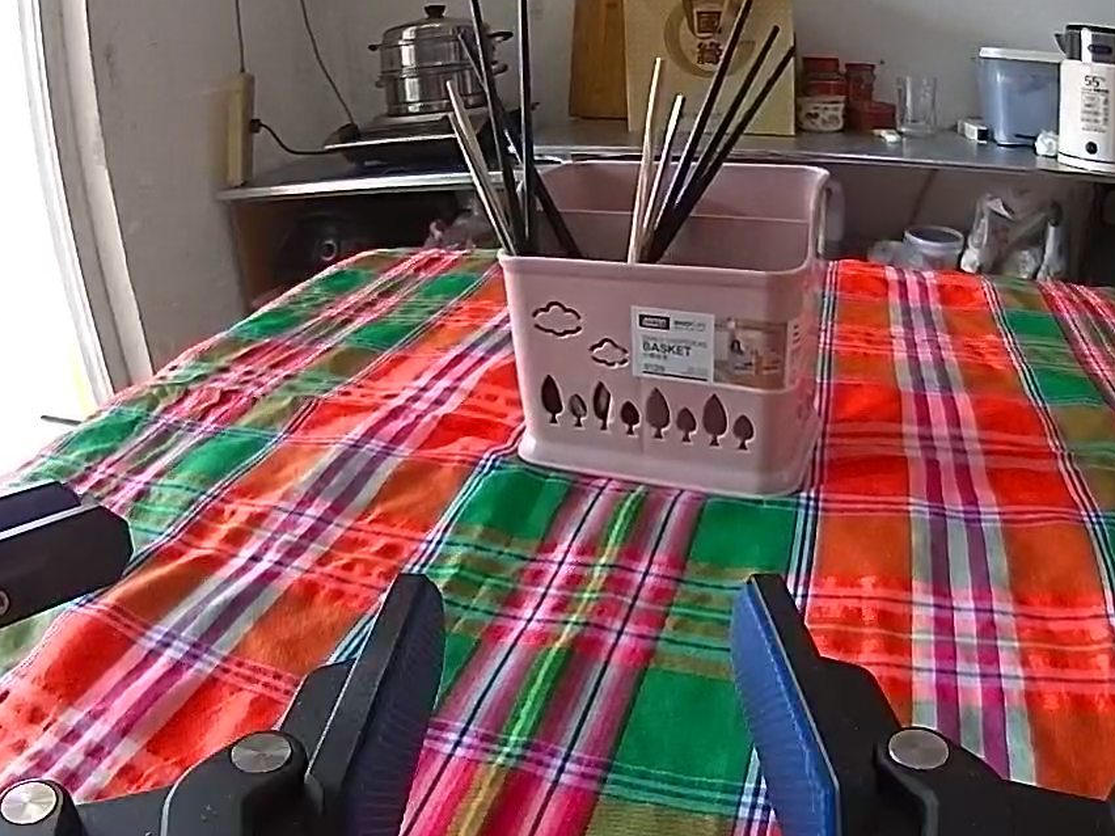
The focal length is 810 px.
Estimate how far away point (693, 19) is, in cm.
133.4
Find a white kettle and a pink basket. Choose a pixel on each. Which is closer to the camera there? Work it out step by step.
White kettle: at (1099, 80), depth ≈ 101.0 cm
Pink basket: at (678, 370), depth ≈ 36.5 cm
Depths: 36.5 < 101.0
Answer: pink basket
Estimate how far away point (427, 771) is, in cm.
23.8
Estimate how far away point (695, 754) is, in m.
0.24
